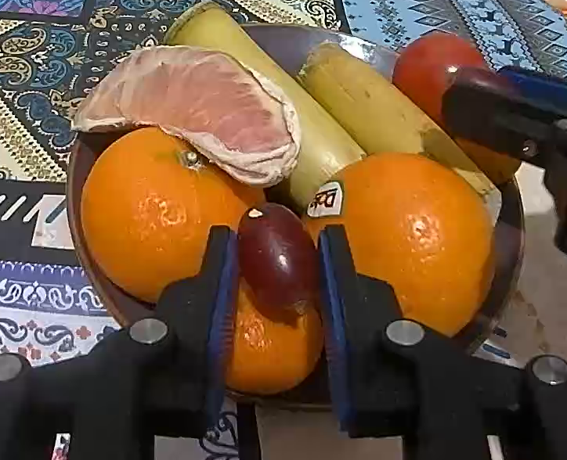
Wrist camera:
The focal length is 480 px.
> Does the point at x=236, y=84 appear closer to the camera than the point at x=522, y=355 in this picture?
Yes.
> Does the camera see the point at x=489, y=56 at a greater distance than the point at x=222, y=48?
Yes.
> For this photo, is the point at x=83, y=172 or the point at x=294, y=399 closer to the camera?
The point at x=294, y=399.
